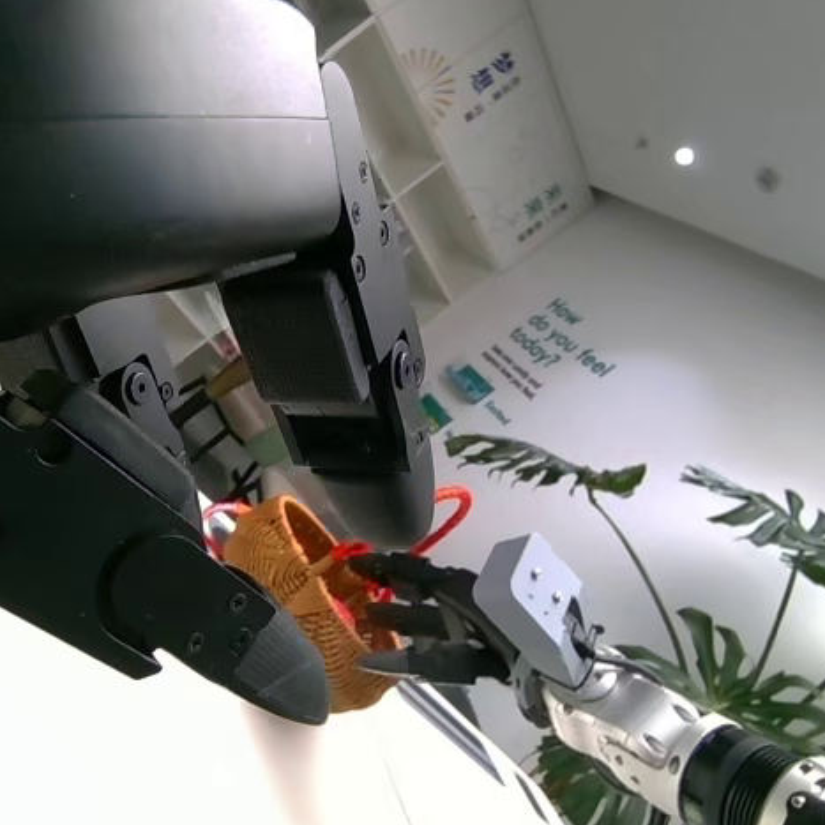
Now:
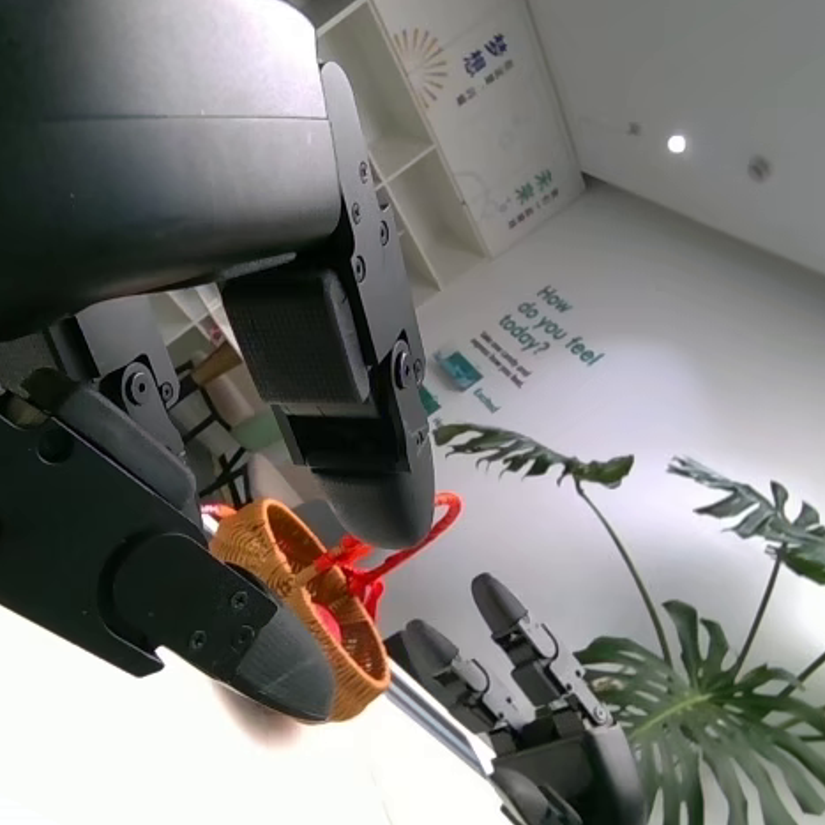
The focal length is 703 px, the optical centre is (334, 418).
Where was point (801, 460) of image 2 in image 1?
[816, 469]
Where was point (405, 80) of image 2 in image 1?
[413, 98]
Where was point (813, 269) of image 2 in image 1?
[824, 278]
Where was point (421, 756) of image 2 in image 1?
[436, 756]
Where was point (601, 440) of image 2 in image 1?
[612, 449]
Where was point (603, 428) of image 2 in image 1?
[614, 436]
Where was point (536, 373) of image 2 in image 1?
[547, 385]
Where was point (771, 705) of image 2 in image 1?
[789, 713]
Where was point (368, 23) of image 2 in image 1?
[375, 43]
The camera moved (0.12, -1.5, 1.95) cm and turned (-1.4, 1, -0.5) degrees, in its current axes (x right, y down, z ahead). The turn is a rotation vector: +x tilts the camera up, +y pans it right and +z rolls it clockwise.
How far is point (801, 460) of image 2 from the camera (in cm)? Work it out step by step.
Same point in image 1: (816, 469)
Lens distortion: small
With the camera's turn undone = (816, 469) rotated by (1.4, -1, 0.5) degrees = (797, 455)
Parallax in y = 455 − 460 = -5 px, too small to triangulate
Depth by eye ≈ 275.9 cm
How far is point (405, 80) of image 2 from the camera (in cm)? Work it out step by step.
Same point in image 1: (413, 98)
Lens distortion: small
With the camera's turn undone = (413, 98) rotated by (1.4, -1, 0.5) degrees = (404, 78)
Parallax in y = 78 − 80 = -2 px, too small to triangulate
Depth by eye ≈ 380.4 cm
